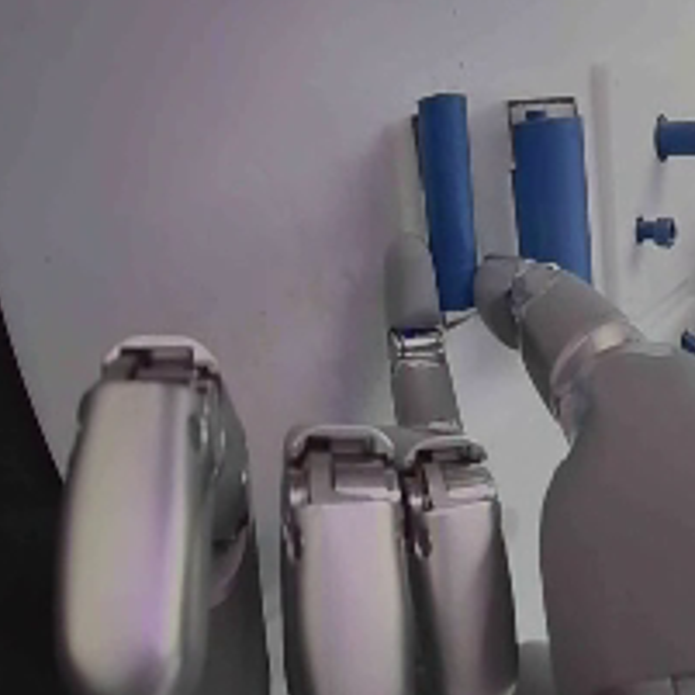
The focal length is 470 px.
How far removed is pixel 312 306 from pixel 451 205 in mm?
49

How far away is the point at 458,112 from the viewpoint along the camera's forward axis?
136 mm

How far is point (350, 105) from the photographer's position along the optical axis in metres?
0.139

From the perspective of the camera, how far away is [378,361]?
0.156 metres

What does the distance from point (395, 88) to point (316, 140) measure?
31 mm

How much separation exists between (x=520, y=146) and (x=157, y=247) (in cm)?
11.2

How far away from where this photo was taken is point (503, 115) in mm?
150

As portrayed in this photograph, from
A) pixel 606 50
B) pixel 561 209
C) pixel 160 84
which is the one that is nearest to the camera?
pixel 160 84

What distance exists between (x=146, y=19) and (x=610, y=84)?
0.191 m

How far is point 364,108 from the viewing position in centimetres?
14.2

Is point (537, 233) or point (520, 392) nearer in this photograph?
point (537, 233)

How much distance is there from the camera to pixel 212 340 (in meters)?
0.130

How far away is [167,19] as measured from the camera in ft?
0.369

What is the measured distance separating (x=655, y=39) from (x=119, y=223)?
0.269 m

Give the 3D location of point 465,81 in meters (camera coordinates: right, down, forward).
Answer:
(0.038, -0.078, 0.155)

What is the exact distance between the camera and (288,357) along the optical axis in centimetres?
14.2

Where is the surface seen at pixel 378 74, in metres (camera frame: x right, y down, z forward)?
(0.006, -0.070, 0.142)

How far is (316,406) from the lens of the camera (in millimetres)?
147

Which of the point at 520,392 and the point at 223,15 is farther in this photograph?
the point at 520,392

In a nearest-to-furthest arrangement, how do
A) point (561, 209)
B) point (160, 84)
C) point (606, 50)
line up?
1. point (160, 84)
2. point (561, 209)
3. point (606, 50)

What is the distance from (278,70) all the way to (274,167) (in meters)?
0.022

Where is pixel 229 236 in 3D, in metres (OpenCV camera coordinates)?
(-0.033, -0.024, 0.129)

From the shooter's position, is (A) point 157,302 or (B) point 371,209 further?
(B) point 371,209
